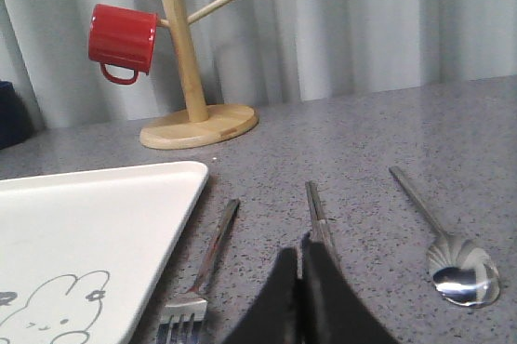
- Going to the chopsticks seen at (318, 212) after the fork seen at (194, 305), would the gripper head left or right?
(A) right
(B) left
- (A) right
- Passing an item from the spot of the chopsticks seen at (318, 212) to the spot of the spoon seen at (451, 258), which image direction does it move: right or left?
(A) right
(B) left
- (A) right
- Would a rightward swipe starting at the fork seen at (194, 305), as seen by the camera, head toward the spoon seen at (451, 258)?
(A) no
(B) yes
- (B) yes
